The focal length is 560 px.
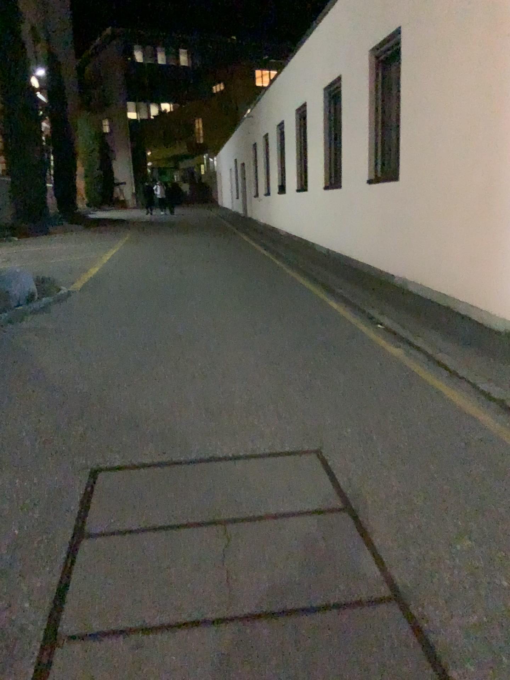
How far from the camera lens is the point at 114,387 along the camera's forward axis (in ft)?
13.0

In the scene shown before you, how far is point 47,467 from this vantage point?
2.87 m

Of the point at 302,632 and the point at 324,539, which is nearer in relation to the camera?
the point at 302,632

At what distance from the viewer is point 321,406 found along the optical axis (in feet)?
11.9

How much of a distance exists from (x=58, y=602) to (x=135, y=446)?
1191 mm

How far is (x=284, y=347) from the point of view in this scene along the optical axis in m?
4.83

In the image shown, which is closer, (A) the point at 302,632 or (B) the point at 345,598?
(A) the point at 302,632

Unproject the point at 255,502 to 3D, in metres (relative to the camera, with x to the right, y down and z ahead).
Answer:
(0.01, 0.76, 2.54)

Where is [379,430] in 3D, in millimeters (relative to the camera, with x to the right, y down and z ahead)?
(724, 562, 3246)

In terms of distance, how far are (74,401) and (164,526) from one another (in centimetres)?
162

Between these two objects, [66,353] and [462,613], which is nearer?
[462,613]

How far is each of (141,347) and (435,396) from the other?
2470 mm

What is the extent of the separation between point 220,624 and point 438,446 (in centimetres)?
167

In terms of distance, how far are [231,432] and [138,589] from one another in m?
1.33

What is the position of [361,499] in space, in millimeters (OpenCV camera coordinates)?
(484, 752, 2543)

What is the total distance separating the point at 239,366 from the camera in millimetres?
4387

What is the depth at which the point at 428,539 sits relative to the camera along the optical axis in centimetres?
225

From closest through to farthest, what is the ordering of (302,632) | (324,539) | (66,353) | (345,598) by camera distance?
1. (302,632)
2. (345,598)
3. (324,539)
4. (66,353)

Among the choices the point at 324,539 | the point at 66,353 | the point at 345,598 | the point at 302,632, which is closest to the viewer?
the point at 302,632

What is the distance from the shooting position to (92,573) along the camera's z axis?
2088 millimetres

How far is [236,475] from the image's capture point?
277 centimetres

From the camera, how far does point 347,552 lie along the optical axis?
85.9 inches

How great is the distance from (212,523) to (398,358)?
2.61 metres
